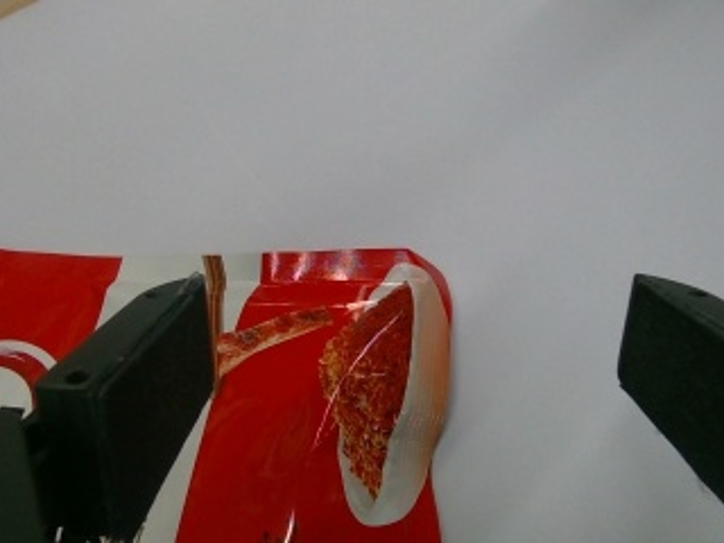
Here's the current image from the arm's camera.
distance between point (207, 383) and the red pouch @ (335, 383): 0.043 metres
distance camera to the red pouch @ (335, 383): 0.131 metres
viewer distance to point (207, 383): 0.095 metres
point (311, 473) range from camera: 0.119 metres
camera depth of point (35, 46): 0.284 metres
spatial distance point (693, 59) to point (311, 473): 0.226 metres
depth to point (297, 297): 0.152 metres
